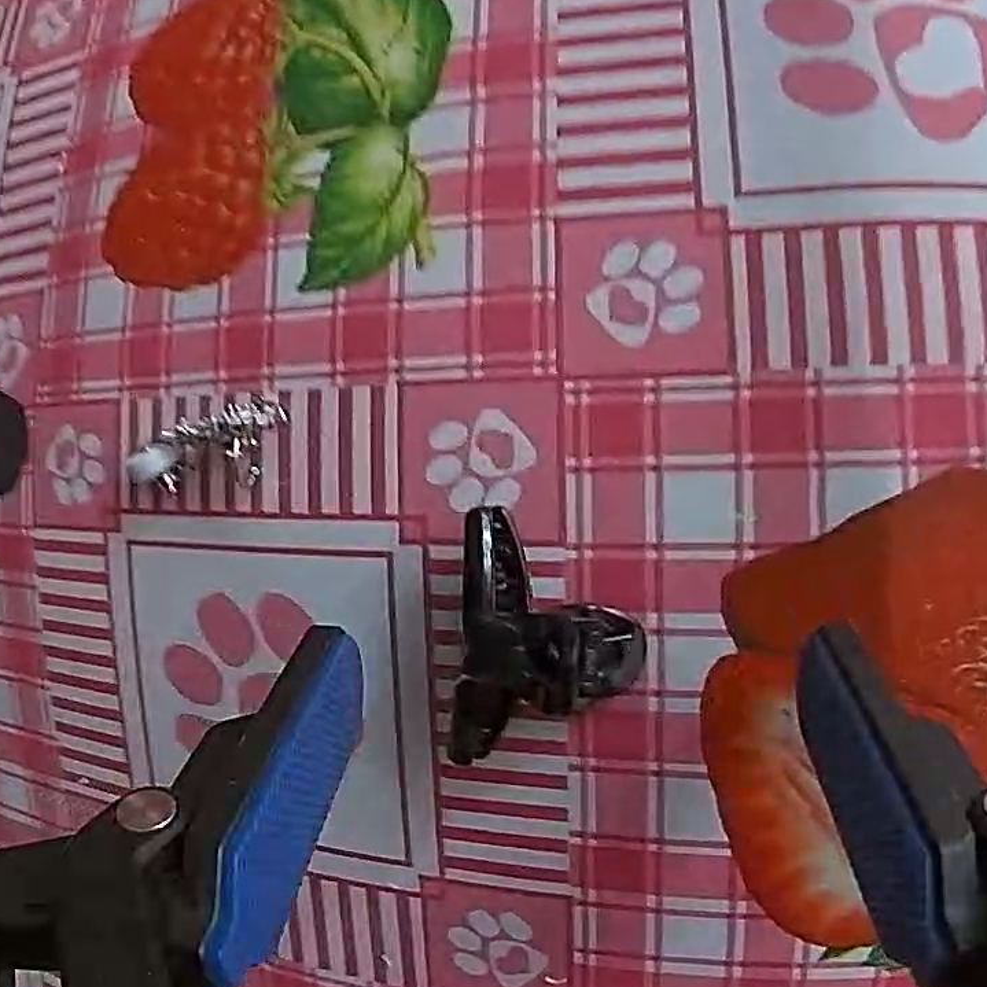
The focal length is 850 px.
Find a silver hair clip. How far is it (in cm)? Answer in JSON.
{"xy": [236, 430], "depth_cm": 15.6}
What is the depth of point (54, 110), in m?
0.177
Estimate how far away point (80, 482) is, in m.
0.166
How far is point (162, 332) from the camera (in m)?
0.163
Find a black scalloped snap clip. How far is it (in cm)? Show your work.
Position in the image: (548, 659)
Edge pixels: (464, 634), (646, 648)
Span in the image = √((646 − 464)² + (648 − 634)²) = 183 px
Actual span ≈ 3.0 cm
Depth = focal length × actual span ÷ span in the image = 850 × 3.0 ÷ 183 = 13.9 cm
